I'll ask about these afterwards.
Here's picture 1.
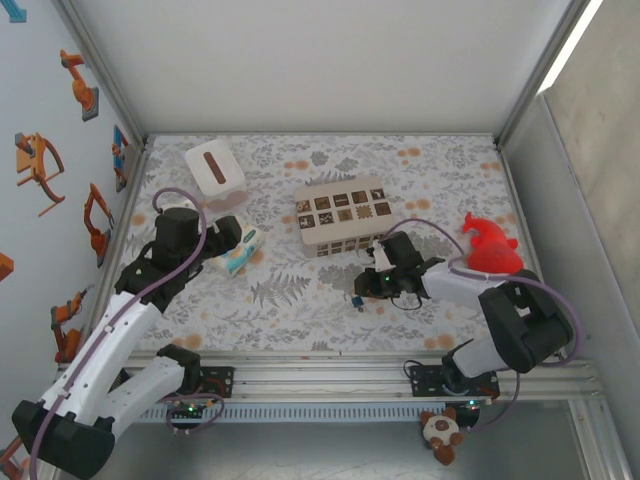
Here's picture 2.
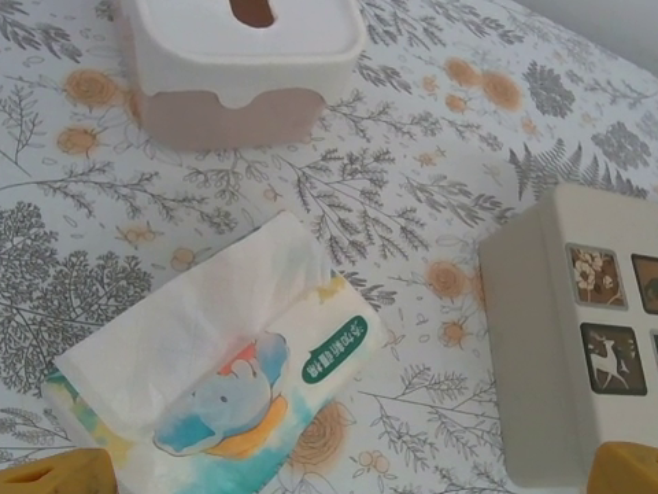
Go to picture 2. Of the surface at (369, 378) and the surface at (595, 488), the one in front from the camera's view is the surface at (595, 488).
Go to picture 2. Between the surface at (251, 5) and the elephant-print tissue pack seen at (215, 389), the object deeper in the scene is the surface at (251, 5).
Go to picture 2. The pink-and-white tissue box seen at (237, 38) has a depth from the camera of 28 cm.
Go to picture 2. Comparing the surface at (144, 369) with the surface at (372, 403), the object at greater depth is the surface at (372, 403).
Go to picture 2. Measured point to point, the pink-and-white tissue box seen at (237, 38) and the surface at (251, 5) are 3 cm apart.
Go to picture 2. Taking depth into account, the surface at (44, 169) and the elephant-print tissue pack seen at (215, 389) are 17 cm apart.
